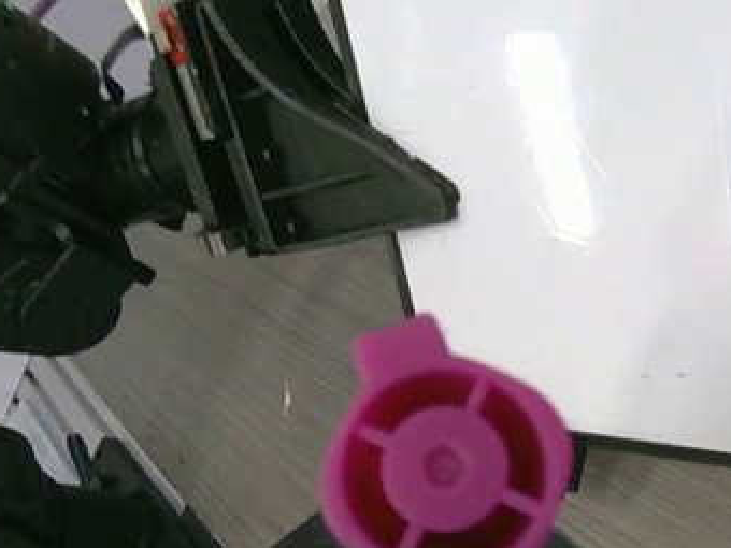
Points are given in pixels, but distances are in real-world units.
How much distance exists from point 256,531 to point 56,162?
235mm

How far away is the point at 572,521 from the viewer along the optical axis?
1.087ft

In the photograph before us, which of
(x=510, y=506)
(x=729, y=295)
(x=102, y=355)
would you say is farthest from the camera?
(x=102, y=355)

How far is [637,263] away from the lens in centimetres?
26.3

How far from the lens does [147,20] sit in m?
0.340

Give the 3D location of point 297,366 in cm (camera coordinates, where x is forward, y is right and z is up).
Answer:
(50.5, -3.9, -5.5)

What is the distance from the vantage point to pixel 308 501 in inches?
18.11

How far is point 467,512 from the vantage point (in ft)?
0.206

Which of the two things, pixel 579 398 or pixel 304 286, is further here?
pixel 304 286

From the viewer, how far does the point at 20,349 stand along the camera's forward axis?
412 mm

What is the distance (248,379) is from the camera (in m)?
0.540

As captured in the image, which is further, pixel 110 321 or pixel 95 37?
pixel 95 37

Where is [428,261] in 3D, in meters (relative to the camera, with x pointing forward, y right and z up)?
(0.326, 0.025, 0.005)

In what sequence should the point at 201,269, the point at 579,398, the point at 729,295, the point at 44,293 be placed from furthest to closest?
the point at 201,269, the point at 44,293, the point at 579,398, the point at 729,295

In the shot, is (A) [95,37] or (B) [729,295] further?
(A) [95,37]

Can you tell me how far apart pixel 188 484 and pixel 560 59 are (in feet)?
1.316

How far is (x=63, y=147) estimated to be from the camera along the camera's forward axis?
378mm

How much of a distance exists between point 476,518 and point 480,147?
0.792 feet

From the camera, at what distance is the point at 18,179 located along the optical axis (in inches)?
14.77

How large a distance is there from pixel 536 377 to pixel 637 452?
4.6 cm

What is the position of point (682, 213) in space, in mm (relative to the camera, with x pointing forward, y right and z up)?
(247, 95, 18)

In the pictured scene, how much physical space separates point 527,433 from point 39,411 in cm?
77.1
